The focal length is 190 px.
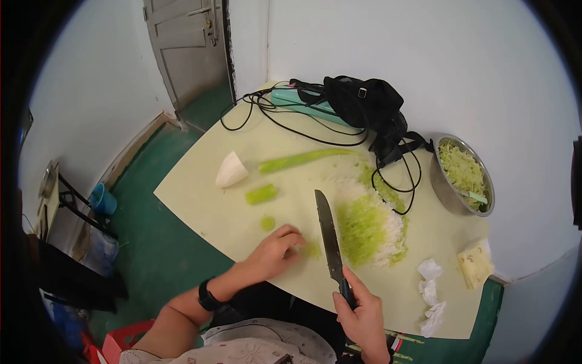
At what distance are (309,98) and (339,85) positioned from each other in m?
0.183

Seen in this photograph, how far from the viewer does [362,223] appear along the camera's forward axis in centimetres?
35.9

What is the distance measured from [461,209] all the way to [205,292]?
0.636 meters

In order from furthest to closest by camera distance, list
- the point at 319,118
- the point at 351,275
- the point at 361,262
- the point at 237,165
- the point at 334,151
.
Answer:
1. the point at 319,118
2. the point at 334,151
3. the point at 237,165
4. the point at 361,262
5. the point at 351,275

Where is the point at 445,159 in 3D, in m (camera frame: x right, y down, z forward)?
(0.438, -0.074, 0.449)

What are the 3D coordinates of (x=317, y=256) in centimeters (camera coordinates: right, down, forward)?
(2.8, 14.4, 35.0)

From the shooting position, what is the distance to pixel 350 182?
42.1 centimetres

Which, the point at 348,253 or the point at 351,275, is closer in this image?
the point at 351,275

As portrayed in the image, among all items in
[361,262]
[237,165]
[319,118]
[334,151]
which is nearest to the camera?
[361,262]

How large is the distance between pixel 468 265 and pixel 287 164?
56.4 cm

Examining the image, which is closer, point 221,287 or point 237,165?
point 221,287

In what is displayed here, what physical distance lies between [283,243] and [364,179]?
0.263 metres

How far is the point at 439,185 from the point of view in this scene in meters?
0.409

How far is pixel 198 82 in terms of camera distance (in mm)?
850

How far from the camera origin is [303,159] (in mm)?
458

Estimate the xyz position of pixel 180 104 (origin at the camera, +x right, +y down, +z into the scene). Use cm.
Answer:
(-99.7, -64.1, 116.9)

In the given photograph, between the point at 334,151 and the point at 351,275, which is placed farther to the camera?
the point at 334,151

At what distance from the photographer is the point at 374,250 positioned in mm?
344

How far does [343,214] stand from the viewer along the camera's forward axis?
1.277 ft

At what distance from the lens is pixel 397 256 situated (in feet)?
1.150

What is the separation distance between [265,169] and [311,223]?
0.160 m

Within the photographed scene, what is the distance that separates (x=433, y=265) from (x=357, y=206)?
24.8 cm

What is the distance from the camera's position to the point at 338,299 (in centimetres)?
23.1
